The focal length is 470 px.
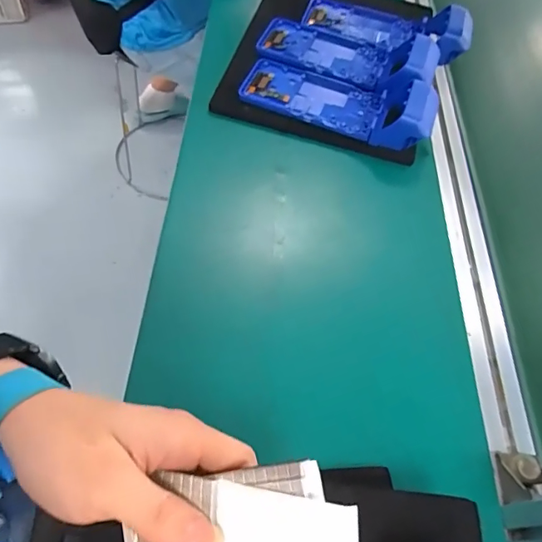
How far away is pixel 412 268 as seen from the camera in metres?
0.507

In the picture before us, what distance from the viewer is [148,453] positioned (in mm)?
229

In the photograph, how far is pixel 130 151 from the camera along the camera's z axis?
5.211 feet

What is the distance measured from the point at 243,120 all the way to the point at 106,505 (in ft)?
1.477

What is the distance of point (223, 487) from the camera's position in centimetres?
22.9

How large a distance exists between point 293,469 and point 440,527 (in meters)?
0.138

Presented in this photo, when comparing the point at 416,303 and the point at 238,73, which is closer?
the point at 416,303

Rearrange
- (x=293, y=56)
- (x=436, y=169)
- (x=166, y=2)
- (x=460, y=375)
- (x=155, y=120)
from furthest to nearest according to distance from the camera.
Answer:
(x=155, y=120)
(x=166, y=2)
(x=293, y=56)
(x=436, y=169)
(x=460, y=375)

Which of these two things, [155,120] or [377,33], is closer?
[377,33]

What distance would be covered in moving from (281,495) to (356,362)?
287 mm

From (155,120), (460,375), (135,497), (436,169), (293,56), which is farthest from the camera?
(155,120)

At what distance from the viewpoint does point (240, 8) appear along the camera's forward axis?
0.685 metres

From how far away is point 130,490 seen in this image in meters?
0.213

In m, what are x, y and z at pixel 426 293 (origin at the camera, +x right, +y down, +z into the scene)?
(0.163, 0.023, 0.488)

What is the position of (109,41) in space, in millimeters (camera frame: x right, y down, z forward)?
(-350, -498, 1013)

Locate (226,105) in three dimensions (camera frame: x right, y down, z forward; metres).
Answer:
(-0.053, -0.195, 0.554)

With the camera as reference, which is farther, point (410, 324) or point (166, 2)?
point (166, 2)

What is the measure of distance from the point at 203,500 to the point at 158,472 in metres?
0.028

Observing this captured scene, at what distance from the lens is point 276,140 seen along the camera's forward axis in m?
0.556

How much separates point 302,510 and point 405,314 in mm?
314

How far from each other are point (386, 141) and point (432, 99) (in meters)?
0.070

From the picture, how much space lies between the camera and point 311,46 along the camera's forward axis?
0.628 m

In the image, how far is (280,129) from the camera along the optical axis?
559mm
